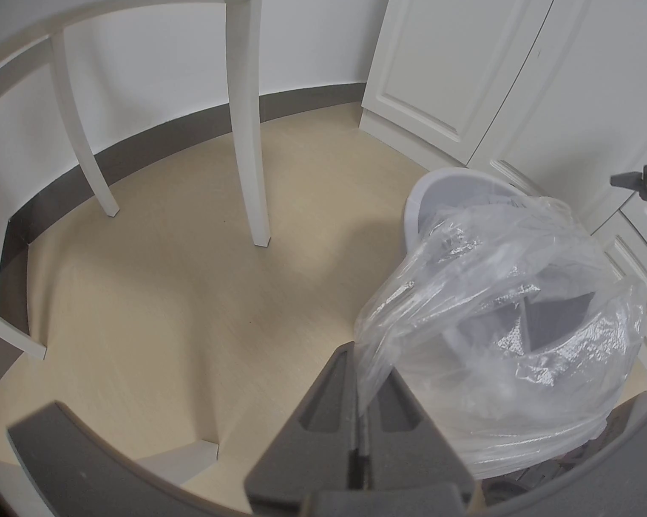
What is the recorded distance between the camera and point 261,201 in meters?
0.315

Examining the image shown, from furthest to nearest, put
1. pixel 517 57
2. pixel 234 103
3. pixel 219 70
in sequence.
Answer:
pixel 219 70 > pixel 517 57 > pixel 234 103

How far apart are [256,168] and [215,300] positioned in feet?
0.697

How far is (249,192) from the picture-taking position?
29.6 cm

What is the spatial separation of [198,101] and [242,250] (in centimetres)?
44.6

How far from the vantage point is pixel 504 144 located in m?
0.387

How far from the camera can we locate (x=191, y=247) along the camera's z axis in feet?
1.250

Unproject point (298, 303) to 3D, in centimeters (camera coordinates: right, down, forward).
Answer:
(-4.1, 7.2, 35.3)

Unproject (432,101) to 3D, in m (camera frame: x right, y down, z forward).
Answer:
(0.289, -0.428, 0.460)

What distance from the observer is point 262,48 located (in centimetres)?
45.0

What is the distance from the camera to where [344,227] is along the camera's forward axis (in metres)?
0.448

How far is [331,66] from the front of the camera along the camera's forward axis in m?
0.640

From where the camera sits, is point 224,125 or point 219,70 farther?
point 224,125

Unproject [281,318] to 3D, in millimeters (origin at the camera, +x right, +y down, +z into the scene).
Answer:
(-66, 92, 337)

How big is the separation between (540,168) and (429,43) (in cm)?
43.7

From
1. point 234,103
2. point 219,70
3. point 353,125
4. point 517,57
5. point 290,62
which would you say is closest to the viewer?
point 234,103

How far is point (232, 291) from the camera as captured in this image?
1.148ft

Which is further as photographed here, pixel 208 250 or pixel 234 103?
pixel 208 250

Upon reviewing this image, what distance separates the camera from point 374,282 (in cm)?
38.7

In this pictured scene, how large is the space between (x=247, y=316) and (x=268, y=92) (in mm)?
660

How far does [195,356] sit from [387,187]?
0.539 metres

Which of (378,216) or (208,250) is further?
(378,216)

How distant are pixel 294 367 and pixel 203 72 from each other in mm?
679
